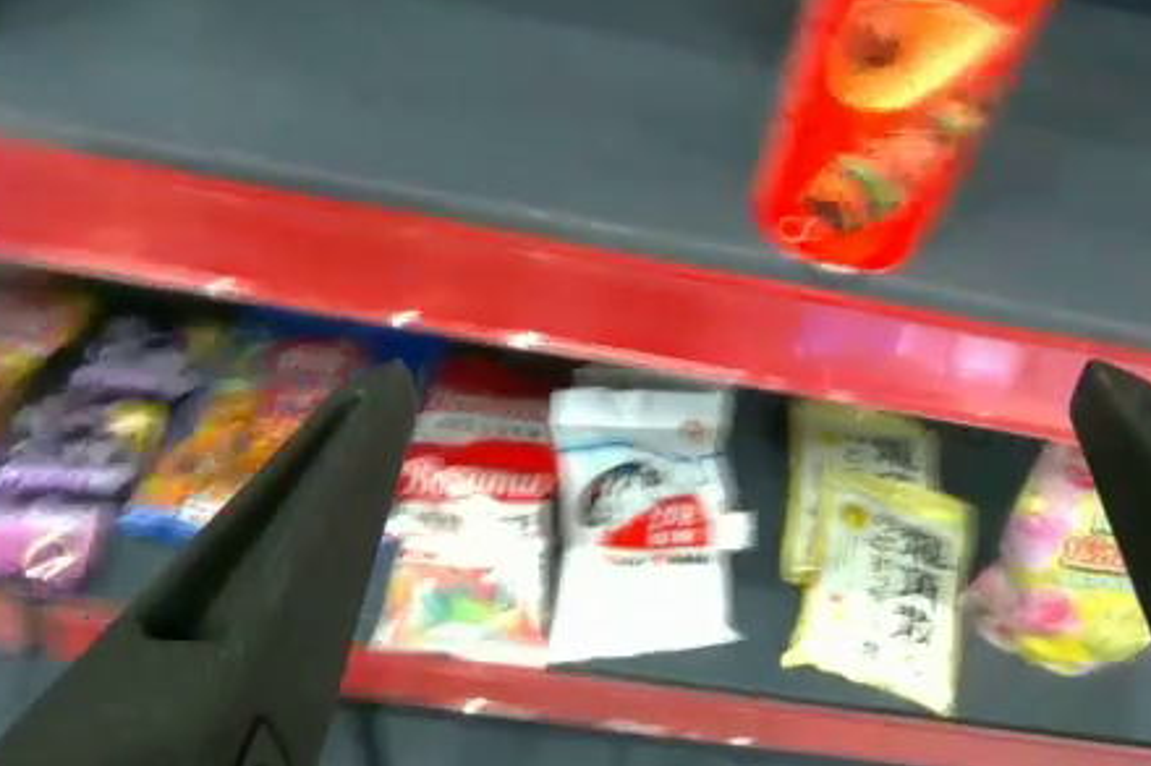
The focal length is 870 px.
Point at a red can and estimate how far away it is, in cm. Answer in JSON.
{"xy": [922, 16], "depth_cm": 24.3}
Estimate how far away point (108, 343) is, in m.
0.732
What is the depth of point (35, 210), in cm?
29.8
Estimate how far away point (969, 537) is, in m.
0.760
